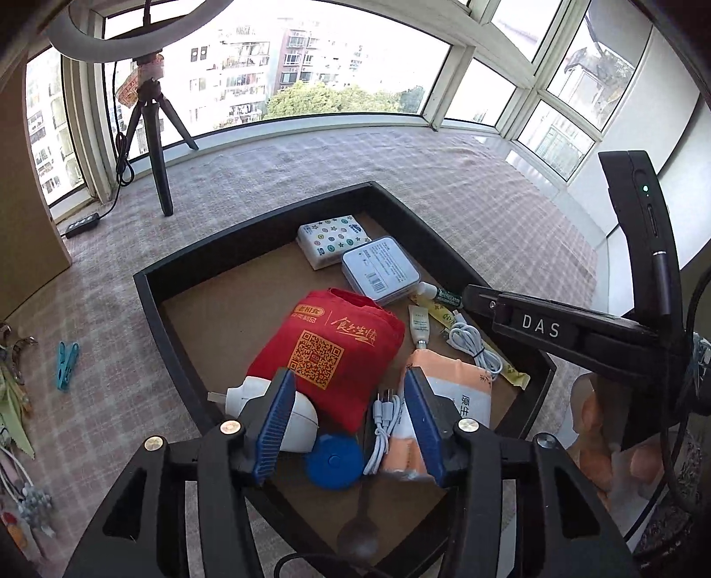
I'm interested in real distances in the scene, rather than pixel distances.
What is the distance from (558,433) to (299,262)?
0.420 meters

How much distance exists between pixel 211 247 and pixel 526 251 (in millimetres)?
550

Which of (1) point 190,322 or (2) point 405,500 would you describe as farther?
(1) point 190,322

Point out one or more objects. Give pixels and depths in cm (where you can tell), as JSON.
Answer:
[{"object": "black tray", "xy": [147, 294], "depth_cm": 19.2}, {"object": "star-printed tissue pack", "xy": [331, 240], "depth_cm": 29.7}, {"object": "red pouch", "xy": [329, 338], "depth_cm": 21.4}, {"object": "white cable", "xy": [473, 345]}, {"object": "blue cap", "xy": [333, 460], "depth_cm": 19.1}, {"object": "white plug", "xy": [296, 416]}]

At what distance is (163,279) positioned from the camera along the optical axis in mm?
222

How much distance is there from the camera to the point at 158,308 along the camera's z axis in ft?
0.764

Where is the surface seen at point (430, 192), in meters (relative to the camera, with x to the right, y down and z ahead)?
(0.152, -0.210, 0.477)

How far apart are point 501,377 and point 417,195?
336mm

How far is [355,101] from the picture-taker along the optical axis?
0.547 m

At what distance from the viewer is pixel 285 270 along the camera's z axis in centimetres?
29.8

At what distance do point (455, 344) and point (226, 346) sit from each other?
0.238 metres

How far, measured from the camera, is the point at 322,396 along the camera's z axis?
197 millimetres

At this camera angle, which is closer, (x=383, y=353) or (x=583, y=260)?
(x=383, y=353)

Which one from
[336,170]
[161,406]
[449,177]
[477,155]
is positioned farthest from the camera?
[477,155]

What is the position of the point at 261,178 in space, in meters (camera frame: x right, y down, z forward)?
(-0.142, -0.194, 0.381)

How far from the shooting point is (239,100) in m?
0.379

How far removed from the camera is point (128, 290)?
23.4cm

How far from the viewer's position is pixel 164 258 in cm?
21.5
